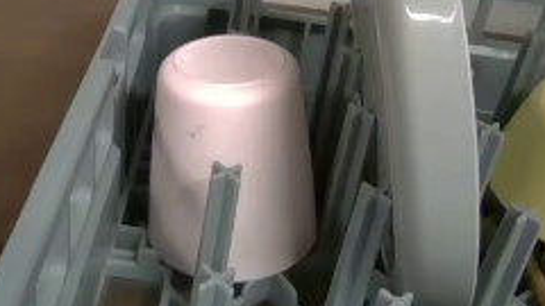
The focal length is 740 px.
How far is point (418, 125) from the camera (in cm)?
20.9
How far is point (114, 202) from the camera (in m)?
0.32
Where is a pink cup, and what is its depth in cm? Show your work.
Position in the image: (230, 82)
Opposite edges: (153, 158), (309, 158)
Size in pixels = 309 − 153 = 156 px
True size ≈ 6.5 cm
Distance from the camera = focal length × true size ÷ size in pixels = 740 × 6.5 ÷ 156 = 30.8 cm
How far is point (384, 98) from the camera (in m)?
0.22
